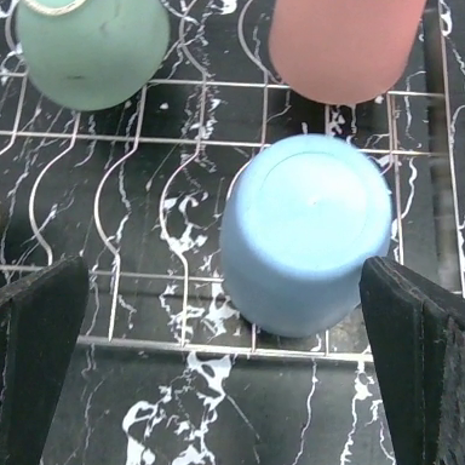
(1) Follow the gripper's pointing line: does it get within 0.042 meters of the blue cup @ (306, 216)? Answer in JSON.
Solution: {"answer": true}
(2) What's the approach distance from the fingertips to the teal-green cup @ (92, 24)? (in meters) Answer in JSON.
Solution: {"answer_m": 0.15}
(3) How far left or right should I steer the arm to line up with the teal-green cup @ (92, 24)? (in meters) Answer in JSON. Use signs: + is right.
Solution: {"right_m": -0.07}
